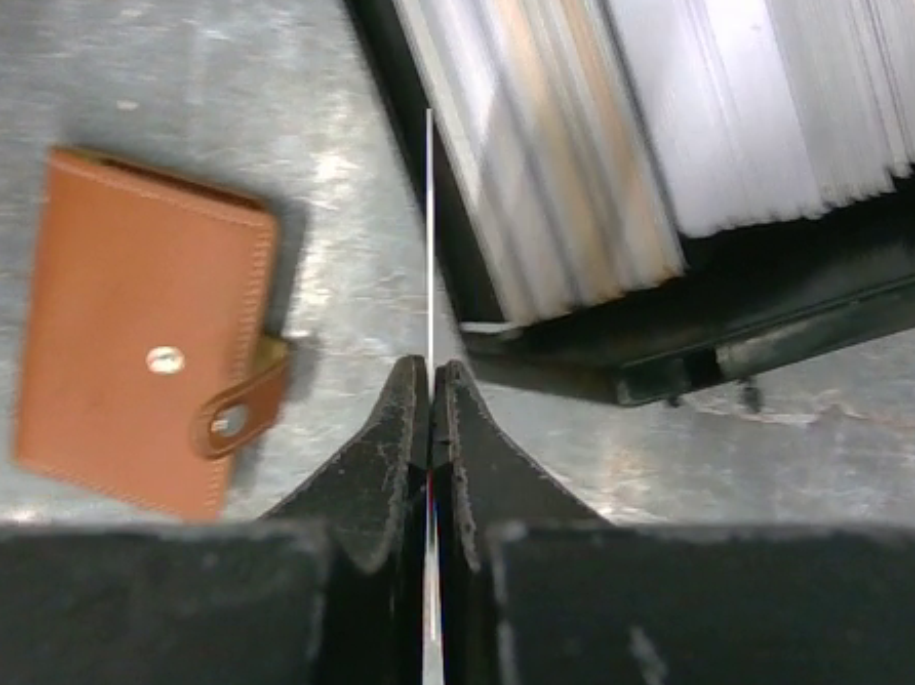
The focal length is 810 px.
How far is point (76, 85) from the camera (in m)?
0.251
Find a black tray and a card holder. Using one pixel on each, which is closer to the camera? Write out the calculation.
Black tray: pixel (770, 296), depth ≈ 16.3 cm
Card holder: pixel (150, 368), depth ≈ 24.6 cm
Depths: 16.3 < 24.6
Closer to the camera: black tray
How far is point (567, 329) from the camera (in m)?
0.182
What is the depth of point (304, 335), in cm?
25.2
